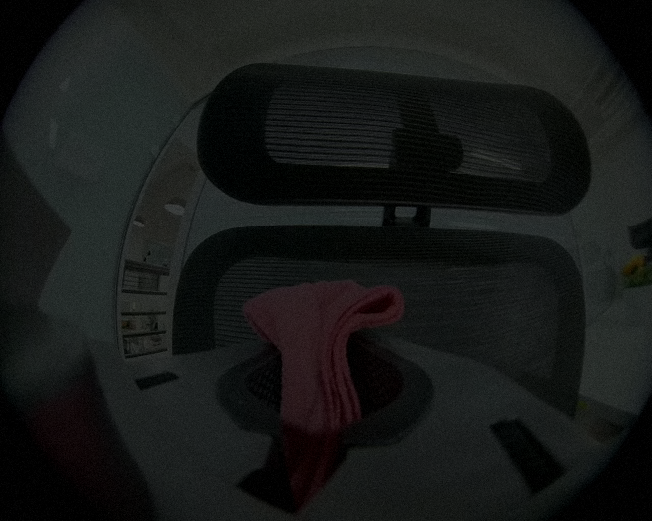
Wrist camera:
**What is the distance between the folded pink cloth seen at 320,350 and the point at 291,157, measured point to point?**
13.2 centimetres.

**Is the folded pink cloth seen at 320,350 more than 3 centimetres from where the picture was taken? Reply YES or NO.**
YES.

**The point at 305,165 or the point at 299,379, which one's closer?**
The point at 299,379.

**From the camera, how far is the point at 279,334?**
8.1 centimetres.

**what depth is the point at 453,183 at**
10.1 centimetres.

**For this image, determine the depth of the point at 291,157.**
10.3 centimetres.

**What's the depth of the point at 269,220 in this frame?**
28.2 centimetres.

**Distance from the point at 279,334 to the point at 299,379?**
2.7 centimetres.

